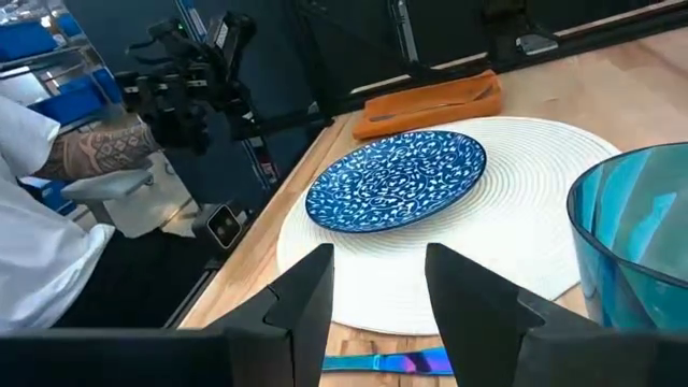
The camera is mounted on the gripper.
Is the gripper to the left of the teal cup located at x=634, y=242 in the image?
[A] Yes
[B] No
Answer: [A]
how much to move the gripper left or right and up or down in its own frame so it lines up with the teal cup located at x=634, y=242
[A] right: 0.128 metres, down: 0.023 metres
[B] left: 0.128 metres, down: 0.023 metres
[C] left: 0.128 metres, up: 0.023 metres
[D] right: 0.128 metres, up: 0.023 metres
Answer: [A]
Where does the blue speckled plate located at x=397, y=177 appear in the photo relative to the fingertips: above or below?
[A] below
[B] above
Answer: [B]
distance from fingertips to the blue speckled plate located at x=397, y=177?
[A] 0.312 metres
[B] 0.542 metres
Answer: [A]
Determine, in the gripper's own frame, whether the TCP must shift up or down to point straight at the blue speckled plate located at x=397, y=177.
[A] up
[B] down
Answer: [B]
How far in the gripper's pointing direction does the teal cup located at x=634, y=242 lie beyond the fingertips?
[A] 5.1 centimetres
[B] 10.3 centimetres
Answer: [A]
